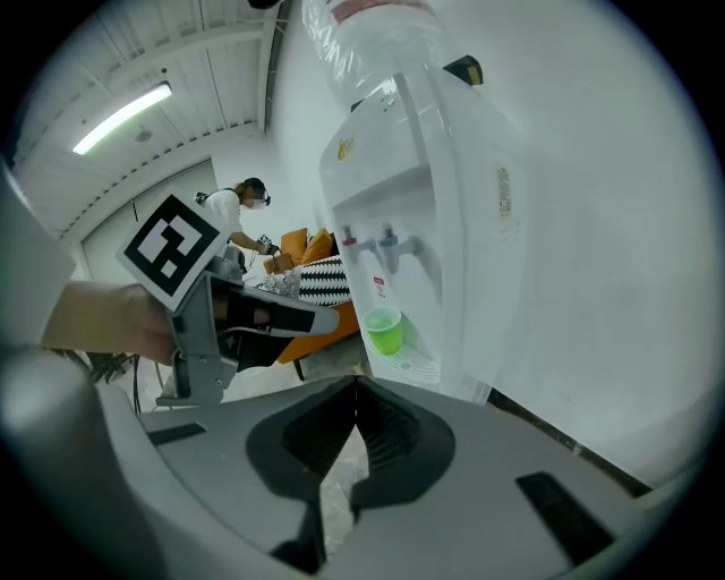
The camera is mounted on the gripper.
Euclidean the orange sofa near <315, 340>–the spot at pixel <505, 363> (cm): 77.3
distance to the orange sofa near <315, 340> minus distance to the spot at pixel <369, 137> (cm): 66.4
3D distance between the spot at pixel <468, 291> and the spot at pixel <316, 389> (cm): 16.0
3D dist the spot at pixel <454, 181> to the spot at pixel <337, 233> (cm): 27.5
